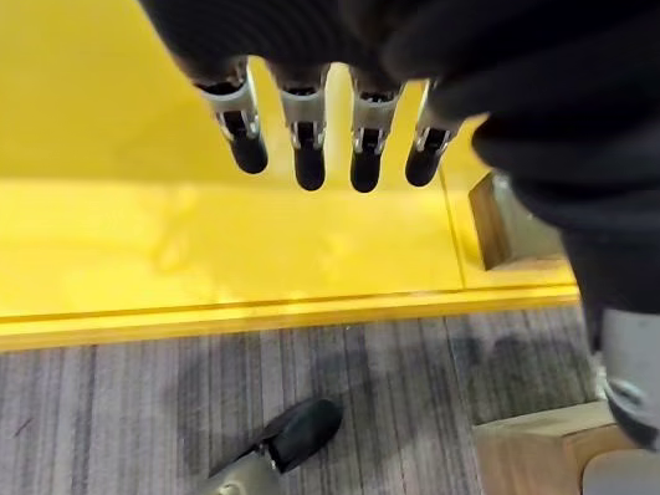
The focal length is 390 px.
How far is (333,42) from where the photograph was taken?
0.245 feet

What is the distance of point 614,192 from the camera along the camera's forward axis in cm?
6.9

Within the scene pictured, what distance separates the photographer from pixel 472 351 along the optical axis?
0.617m

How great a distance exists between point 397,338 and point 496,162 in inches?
22.17

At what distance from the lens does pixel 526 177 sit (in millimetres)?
80

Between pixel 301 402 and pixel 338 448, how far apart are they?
0.288 ft

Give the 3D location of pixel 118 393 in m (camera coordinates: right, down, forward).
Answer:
(-0.302, 0.209, 0.548)

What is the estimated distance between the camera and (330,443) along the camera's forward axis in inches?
21.88

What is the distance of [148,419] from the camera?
54.4 centimetres

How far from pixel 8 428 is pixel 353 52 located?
68.1 cm

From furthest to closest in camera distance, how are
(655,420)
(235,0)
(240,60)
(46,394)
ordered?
(46,394)
(655,420)
(240,60)
(235,0)

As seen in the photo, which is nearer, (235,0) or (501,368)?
(235,0)

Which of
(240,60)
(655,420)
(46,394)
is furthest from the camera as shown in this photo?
(46,394)

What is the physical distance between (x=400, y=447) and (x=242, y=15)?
609 mm

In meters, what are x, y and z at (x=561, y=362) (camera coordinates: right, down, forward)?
(0.395, 0.196, 0.625)

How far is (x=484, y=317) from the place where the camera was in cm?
63.9

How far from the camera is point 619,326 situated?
0.109m

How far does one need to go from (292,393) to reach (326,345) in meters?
0.089

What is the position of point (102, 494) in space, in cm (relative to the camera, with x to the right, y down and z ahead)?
(-30.9, 33.6, 51.1)

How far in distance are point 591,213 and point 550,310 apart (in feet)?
2.238

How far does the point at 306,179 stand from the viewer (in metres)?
0.183

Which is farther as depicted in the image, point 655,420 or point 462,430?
point 462,430

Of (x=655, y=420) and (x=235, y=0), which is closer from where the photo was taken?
(x=235, y=0)
